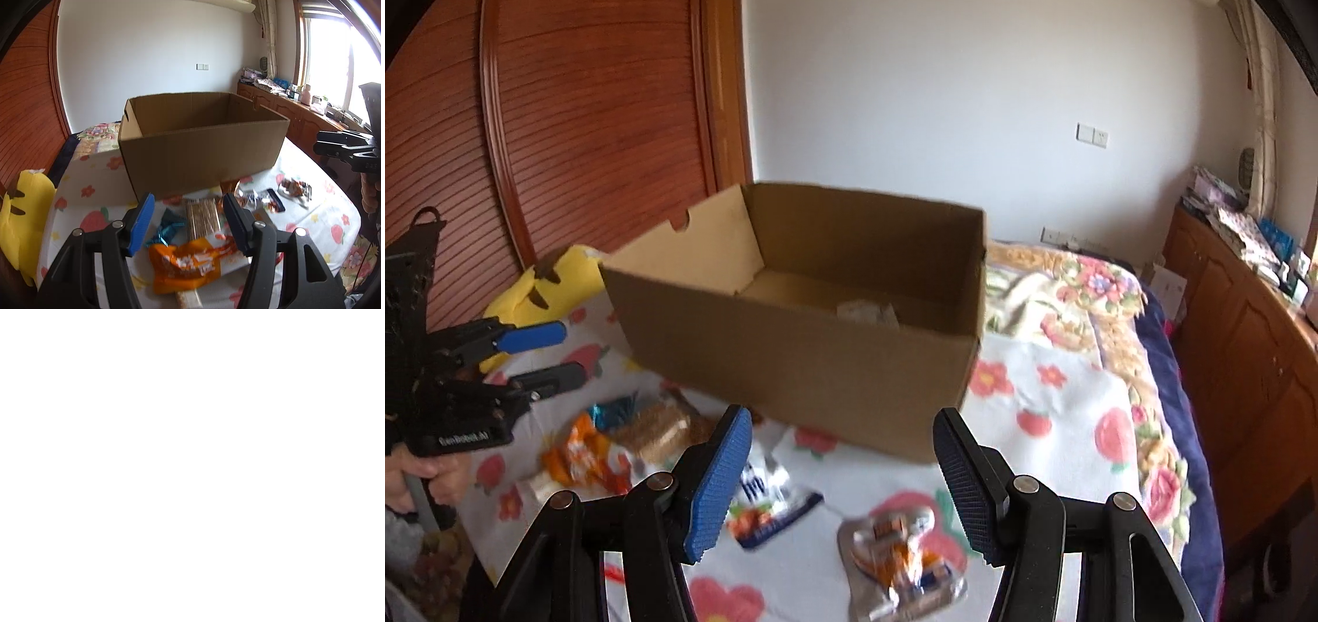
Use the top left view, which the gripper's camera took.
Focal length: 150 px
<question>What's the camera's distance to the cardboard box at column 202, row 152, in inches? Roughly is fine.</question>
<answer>about 8 inches</answer>
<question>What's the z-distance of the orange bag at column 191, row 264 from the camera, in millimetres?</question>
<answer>about 132 millimetres</answer>
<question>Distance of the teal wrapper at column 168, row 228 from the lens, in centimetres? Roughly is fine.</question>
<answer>about 18 centimetres</answer>
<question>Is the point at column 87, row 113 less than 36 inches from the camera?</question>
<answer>no</answer>
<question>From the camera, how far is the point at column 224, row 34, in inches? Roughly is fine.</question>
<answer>about 57 inches</answer>
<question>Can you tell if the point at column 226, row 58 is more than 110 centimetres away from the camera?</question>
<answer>yes</answer>
